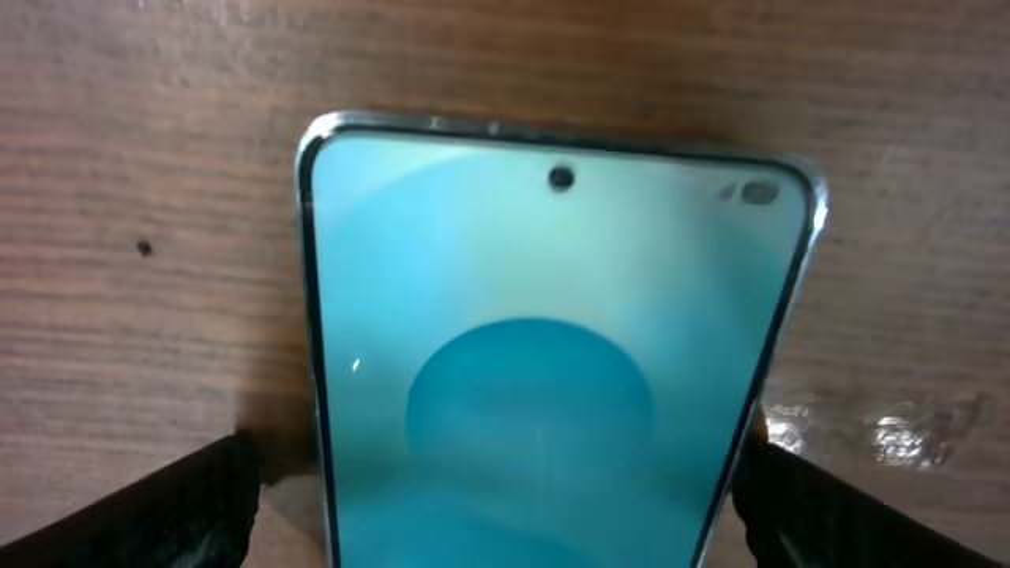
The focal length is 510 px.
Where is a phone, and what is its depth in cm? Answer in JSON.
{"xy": [553, 275], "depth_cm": 7.3}
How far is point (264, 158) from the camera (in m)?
0.08
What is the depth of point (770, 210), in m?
0.07
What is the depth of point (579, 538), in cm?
9.3
